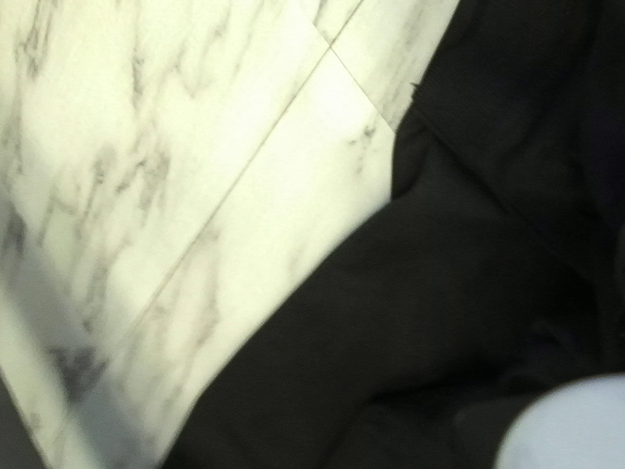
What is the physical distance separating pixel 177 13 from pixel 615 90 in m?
0.266

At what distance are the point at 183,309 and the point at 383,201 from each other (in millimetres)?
174

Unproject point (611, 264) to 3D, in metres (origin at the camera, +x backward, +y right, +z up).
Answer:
(-0.204, 0.091, -0.009)

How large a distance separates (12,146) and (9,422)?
0.808 feet

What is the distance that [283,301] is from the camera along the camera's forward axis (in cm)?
37.0

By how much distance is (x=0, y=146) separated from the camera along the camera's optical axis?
552 millimetres

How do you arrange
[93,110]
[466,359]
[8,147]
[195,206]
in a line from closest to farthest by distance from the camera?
[466,359] → [195,206] → [93,110] → [8,147]

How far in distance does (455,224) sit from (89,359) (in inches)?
13.91

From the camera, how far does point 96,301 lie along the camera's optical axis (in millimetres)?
503

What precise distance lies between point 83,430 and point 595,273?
44.8cm

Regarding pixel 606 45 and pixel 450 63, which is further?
pixel 450 63

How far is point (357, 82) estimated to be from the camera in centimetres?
30.6

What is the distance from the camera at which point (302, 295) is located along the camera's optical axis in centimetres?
34.1

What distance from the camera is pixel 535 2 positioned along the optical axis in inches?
9.05

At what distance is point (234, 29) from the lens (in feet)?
1.156

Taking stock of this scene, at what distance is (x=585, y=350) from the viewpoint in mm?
233

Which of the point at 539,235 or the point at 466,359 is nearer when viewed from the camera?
the point at 539,235

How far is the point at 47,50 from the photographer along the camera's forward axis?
47.8 cm

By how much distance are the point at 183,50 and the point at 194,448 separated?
23.4 cm

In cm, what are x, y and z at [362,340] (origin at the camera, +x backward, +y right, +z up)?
(-32.0, 2.3, -4.8)

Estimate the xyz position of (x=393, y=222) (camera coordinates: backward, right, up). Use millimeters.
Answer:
(-280, 33, 5)

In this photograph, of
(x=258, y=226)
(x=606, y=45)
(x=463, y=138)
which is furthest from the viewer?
(x=258, y=226)

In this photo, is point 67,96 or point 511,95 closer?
point 511,95
